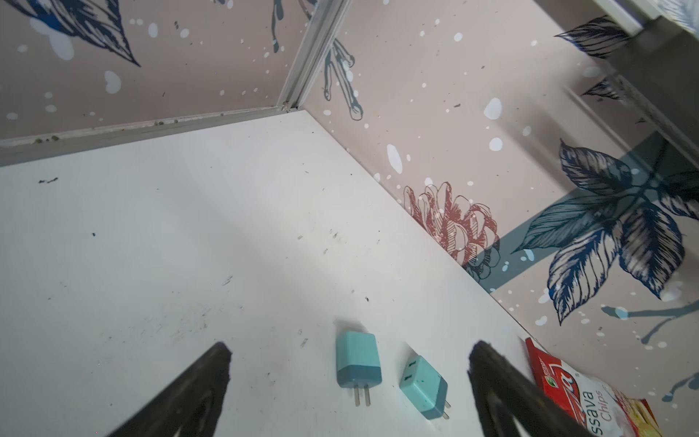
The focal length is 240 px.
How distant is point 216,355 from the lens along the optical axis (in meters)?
0.086

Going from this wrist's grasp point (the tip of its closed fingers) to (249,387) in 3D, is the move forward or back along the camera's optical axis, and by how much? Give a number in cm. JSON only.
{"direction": "forward", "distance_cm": 11.5}

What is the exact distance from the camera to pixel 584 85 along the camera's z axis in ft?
1.286

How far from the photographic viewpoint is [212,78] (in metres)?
0.401

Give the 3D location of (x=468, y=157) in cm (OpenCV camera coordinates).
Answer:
(24.5, -10.6, 49.9)

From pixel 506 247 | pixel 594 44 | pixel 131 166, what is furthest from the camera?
pixel 506 247

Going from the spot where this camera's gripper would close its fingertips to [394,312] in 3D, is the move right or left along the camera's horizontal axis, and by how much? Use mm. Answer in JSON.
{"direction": "right", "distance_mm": 67}

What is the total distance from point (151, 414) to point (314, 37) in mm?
583

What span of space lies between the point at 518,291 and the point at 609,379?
0.861 feet

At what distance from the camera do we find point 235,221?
29.3 centimetres

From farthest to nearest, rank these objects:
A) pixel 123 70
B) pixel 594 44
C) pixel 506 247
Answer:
pixel 506 247 > pixel 594 44 > pixel 123 70

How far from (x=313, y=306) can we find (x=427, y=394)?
0.154 m

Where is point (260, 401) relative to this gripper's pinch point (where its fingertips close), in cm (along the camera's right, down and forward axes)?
(-7.4, 9.8, 11.4)

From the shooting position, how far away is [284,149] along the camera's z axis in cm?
42.9

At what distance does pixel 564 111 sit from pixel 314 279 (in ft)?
1.590

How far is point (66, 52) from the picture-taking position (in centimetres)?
24.7

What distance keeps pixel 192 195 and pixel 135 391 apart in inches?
6.97

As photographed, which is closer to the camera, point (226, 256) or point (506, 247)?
point (226, 256)

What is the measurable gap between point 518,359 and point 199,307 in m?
0.538

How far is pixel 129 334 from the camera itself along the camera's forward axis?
0.187 metres

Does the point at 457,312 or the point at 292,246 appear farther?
the point at 457,312

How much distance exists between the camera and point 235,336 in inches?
8.85

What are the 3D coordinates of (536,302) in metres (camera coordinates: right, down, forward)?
(0.421, 0.188, 0.549)

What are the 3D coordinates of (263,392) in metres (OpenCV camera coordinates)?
(-0.074, 0.145, 0.212)

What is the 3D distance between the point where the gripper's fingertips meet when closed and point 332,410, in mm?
189

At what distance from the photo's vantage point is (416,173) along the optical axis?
0.553m
